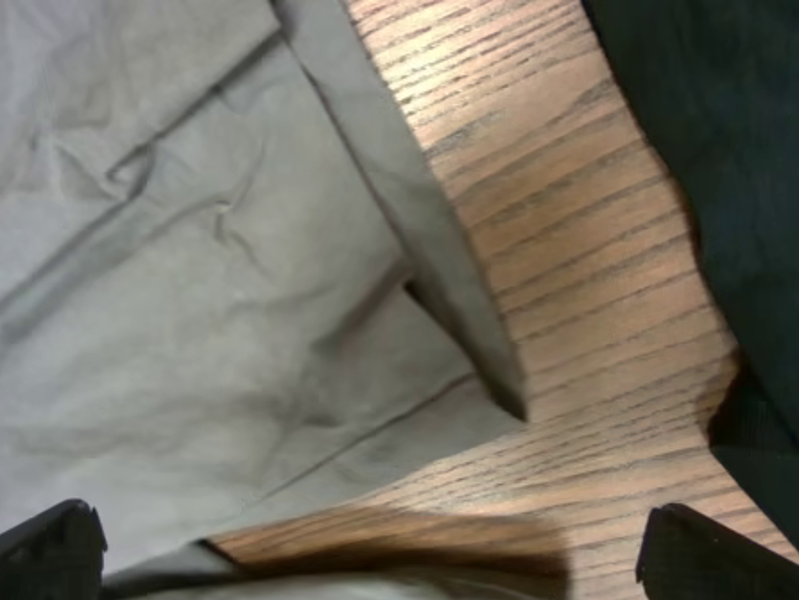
**On a centred gripper, which side is a bumper pad against the cloth at (131,224) least needed, left or right?**
right

**To find the black garment at (728,65) in a copy of this photo rotated 180 degrees, should you look on the left or right?**
left

